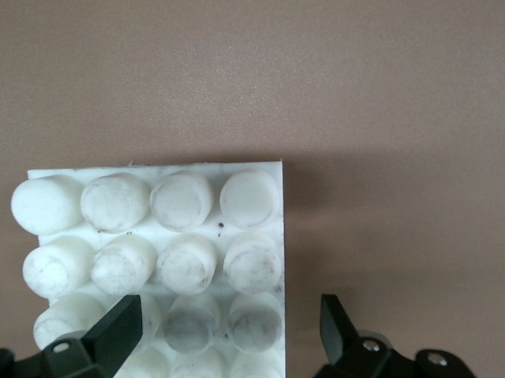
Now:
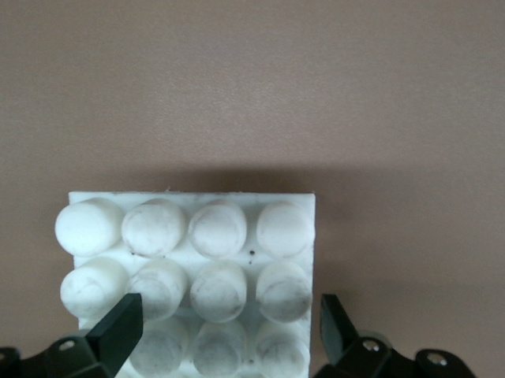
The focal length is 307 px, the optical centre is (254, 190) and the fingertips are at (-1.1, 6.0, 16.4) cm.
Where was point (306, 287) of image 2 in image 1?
[274, 257]
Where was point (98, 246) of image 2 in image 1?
[57, 223]
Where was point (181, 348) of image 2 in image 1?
[151, 324]
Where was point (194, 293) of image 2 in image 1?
[159, 267]
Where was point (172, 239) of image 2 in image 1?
[133, 212]
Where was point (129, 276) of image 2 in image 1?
[93, 253]
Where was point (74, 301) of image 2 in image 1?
[37, 280]
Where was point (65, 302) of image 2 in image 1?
[28, 282]
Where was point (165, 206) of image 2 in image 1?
[124, 179]
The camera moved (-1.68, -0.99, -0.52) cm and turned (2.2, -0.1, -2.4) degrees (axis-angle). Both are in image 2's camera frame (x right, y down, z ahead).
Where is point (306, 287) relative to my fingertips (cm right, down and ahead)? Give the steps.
In image 1: (274, 257)
Lens distortion: small
Corrected for the turn = (274, 257) rotated by (-2.2, 0.1, 2.4) degrees = (272, 270)
Disparity in x = 272 - 306 = -34 px
Pixels from centre = 272 - 254 = 18 px
Depth = (focal length * move right - pixels from centre * move ahead) / disparity = (307 * (-1.68) - 18 * (-0.52)) / (-34) = (-515.76 - (-9.36)) / (-34) = -506.4 / (-34) = 14.9 cm
Right of the camera = (x - centre x) * depth / focal length = (306 - 254) * 14.9 / 307 = 2.5 cm
Down from the camera = (y - centre y) * depth / focal length = (287 - 190) * 14.9 / 307 = 4.7 cm
Offset = (right, down, depth) - fingertips = (2.5, 4.7, 14.9) - (-1.1, 6.0, 16.4) = (3.6, -1.3, -1.5) cm
Between the fingers? maybe
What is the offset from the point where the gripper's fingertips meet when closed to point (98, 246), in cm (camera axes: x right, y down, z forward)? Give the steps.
In image 1: (57, 223)
Lens distortion: small
Corrected for the turn = (57, 223) rotated by (-2.2, 0.1, 2.4) degrees = (55, 227)
Disparity in x = 55 - 98 = -43 px
Pixels from centre = 55 - 254 = -199 px
Depth = (focal length * move right - pixels from centre * move ahead) / disparity = (307 * (-1.68) - (-199) * (-0.52)) / (-43) = (-515.76 - 103.48) / (-43) = -619.24 / (-43) = 14.4 cm
Right of the camera = (x - centre x) * depth / focal length = (98 - 254) * 14.4 / 307 = -7.3 cm
Down from the camera = (y - centre y) * depth / focal length = (246 - 190) * 14.4 / 307 = 2.6 cm
Offset = (right, down, depth) - fingertips = (-7.3, 2.6, 14.4) - (-1.1, 6.0, 16.4) = (-6.2, -3.4, -2.0) cm
Between the fingers? no
